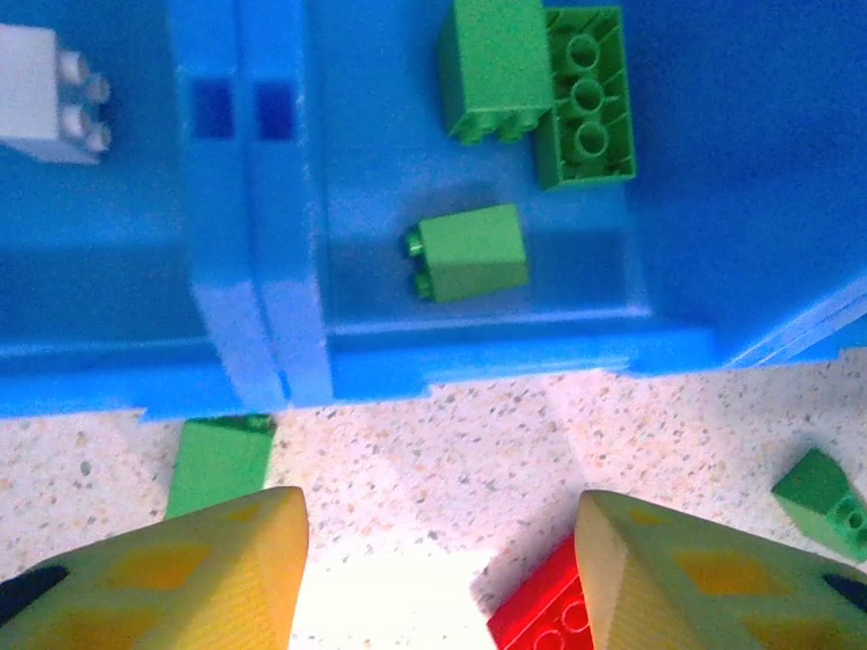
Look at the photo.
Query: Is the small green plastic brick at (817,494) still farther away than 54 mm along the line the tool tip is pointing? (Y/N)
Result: Y
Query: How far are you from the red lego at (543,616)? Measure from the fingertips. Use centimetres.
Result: It's 15.0 cm.
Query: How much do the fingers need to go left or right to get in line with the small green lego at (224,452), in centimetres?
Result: About 7.8 cm to the left.
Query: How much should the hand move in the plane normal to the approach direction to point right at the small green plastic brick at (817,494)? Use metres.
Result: It's 0.169 m to the right and 0.102 m down in the gripper's frame.
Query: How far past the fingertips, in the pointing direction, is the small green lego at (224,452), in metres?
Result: I'd say 0.078 m.
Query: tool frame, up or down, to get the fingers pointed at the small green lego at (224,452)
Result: In the tool frame, the vertical direction toward the small green lego at (224,452) is down.
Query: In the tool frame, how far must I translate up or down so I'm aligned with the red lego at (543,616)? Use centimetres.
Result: The gripper's vertical error to the red lego at (543,616), expressed in its own frame, is 12.7 cm down.
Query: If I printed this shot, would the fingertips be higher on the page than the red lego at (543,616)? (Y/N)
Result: Y.
